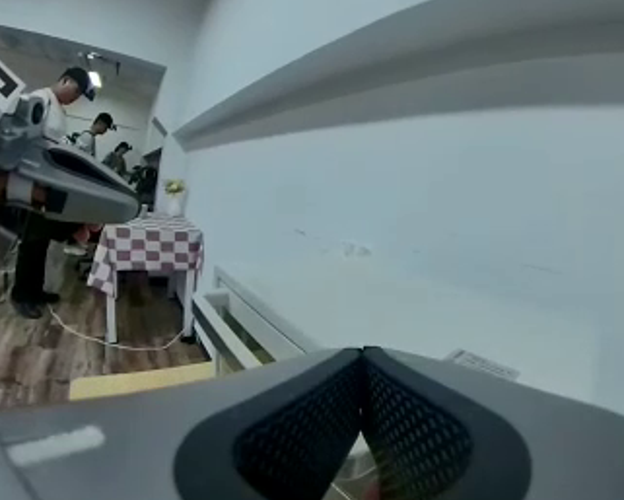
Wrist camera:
How far does the spot at (599, 107) lie from the point of view of this shot (cm)? Format: JSON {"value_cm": 28.2}
Which has more distance from the camera: the spot at (271, 185) or the spot at (240, 189)? Format: JSON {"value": "spot at (240, 189)"}
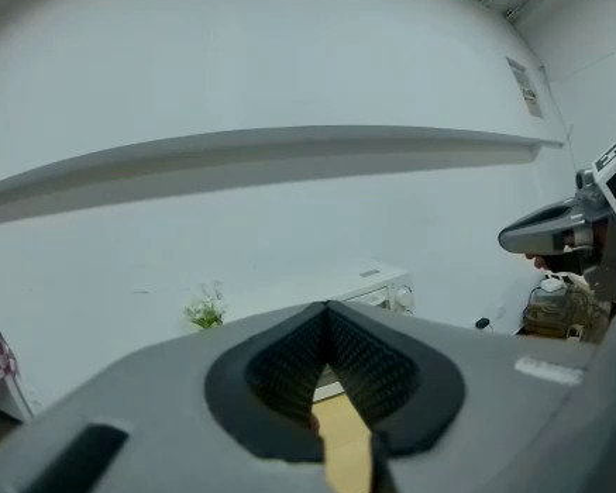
How far does the spot at (191, 116) lie from the point of view of this shot (cm)? Format: JSON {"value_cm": 54.5}
Which has more distance from the camera: the spot at (161, 113) or the spot at (217, 309)? Format: JSON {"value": "spot at (217, 309)"}
